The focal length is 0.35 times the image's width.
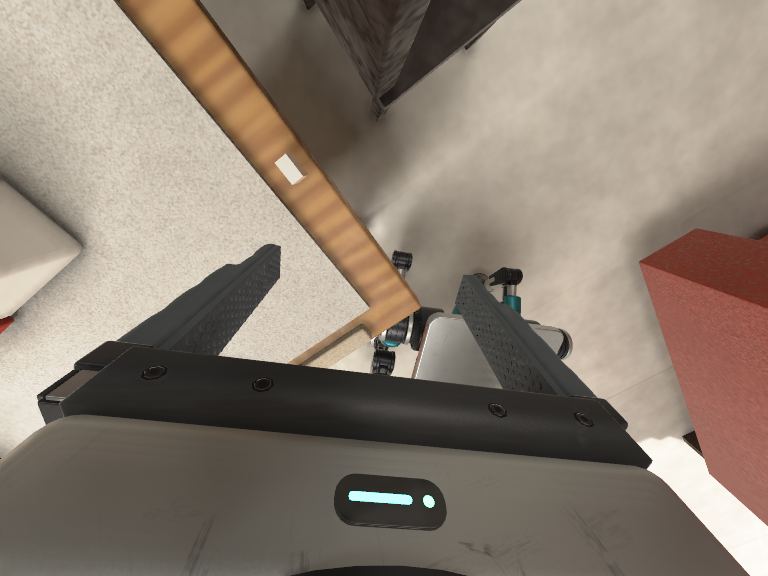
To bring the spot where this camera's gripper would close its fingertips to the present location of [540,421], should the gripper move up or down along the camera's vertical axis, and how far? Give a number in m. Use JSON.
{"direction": "down", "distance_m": 0.042}

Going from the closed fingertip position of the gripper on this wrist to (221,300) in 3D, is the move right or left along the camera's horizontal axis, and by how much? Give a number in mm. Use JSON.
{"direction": "left", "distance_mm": 59}

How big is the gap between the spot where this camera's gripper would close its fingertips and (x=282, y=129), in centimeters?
29.5

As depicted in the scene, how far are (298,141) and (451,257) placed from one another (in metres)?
0.94

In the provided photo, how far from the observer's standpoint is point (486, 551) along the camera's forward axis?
45mm

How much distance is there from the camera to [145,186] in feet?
1.28

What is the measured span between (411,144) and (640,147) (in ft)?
2.90

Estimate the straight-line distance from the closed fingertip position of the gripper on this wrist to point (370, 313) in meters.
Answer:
0.30

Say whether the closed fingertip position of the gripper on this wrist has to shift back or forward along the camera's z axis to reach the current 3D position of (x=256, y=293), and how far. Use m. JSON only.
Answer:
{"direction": "back", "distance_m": 0.048}

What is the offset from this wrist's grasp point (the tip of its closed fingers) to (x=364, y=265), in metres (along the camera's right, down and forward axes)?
(-0.023, -0.027, 0.259)

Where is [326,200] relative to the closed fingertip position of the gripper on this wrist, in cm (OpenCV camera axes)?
(-7.6, -11.9, 21.5)

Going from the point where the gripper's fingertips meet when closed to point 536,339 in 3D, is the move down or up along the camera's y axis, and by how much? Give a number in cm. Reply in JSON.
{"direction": "down", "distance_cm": 3.3}

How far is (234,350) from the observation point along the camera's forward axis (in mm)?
499

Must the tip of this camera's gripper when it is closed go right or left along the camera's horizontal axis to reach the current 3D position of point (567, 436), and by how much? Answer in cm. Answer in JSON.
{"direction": "right", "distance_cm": 5.3}

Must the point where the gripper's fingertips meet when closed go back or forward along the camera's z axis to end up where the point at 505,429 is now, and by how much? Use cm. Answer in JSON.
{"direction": "back", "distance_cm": 13.9}

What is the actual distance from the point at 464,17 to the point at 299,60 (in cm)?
62.7

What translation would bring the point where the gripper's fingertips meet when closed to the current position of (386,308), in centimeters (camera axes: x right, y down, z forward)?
(1.3, 4.4, 29.3)

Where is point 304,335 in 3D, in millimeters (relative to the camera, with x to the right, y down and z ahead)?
(-136, 81, 497)

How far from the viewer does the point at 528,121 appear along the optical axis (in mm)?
1049

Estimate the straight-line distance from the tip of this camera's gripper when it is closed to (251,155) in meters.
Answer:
0.30
